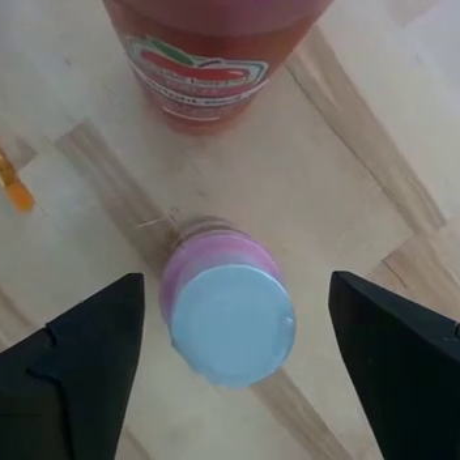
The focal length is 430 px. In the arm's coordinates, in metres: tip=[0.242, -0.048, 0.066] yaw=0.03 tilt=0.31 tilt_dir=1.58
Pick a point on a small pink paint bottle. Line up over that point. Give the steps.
Small pink paint bottle: pixel (225, 301)
Going straight down, the gripper lands at: (248, 294)
Gap right in the picture ~ -0.007 m
Gap up in the picture ~ 0.003 m
Picture right, in the arm's axes = (cos(yaw), sin(yaw)) = (cos(0.03), sin(0.03)) = (1.000, 0.030)
Picture up, in the arm's axes = (-sin(yaw), cos(yaw)) = (-0.030, 1.000)
Move = gap right * picture right + gap up * picture up = -0.007 * (1.000, 0.030) + 0.003 * (-0.030, 1.000) = (-0.007, 0.003) m
Target = tip + move = (0.242, -0.048) + (-0.007, 0.003) = (0.235, -0.045) m
Distance to move = sqrt((-0.007)**2 + 0.003**2) = 0.008 m
Already lined up (within 0.02 m)? 0.008 < 0.02, so yes
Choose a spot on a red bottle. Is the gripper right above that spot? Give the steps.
Red bottle: pixel (211, 39)
Going straight down, the gripper lands at: (248, 294)
Gap right in the picture ~ -0.011 m
Gap up in the picture ~ 0.049 m
Picture right, in the arm's axes = (cos(yaw), sin(yaw)) = (cos(0.03), sin(0.03)) = (1.000, 0.030)
Picture up, in the arm's axes = (-sin(yaw), cos(yaw)) = (-0.030, 1.000)
Move = gap right * picture right + gap up * picture up = -0.011 * (1.000, 0.030) + 0.049 * (-0.030, 1.000) = (-0.012, 0.049) m
Target = tip + move = (0.242, -0.048) + (-0.012, 0.049) = (0.230, 0.001) m
Distance to move = sqrt((-0.012)**2 + 0.049**2) = 0.050 m
Lined up (within 0.02 m)? 0.050 >= 0.02, so no
